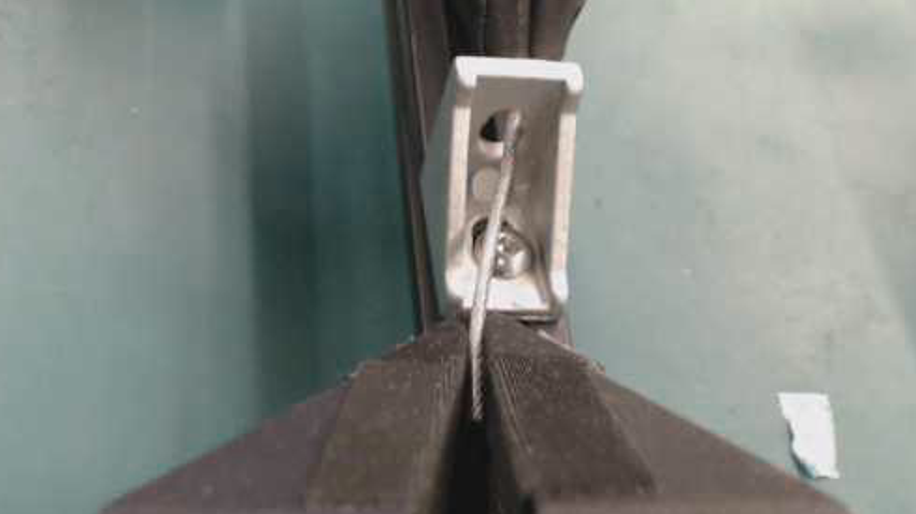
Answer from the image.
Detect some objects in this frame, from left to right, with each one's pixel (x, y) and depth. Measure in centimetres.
1. white metal bracket: [460, 171]; 17.3 cm
2. metal screw: [513, 253]; 17.9 cm

